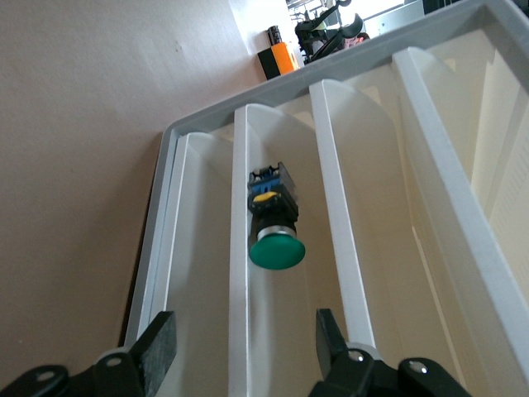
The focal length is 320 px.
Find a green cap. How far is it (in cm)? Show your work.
Position in the image: (278, 251)
Endpoints: (250, 251), (305, 251)
Apparent size = 305 - 250 = 55 px
True size ≈ 3.8 cm
Distance from the camera = focal length · true size / apparent size = 320 · 3.8 / 55 = 22.1 cm
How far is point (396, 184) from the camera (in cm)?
39.1
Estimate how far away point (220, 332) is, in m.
0.26
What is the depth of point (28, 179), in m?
0.18
